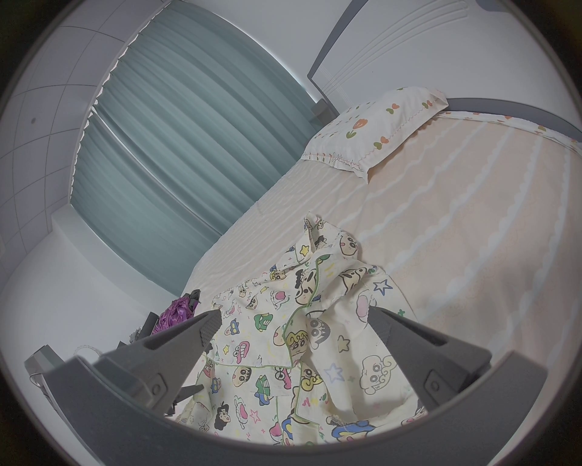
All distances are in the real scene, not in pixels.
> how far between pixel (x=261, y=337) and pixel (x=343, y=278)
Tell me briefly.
19.5 cm or so.
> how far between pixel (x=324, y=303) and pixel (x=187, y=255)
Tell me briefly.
218.1 cm or so.
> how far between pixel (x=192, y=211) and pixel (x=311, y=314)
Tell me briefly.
177.2 cm or so.
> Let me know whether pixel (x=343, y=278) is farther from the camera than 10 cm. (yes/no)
Yes.
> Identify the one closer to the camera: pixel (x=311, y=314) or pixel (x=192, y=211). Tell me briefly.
Pixel (x=311, y=314), by the look of it.
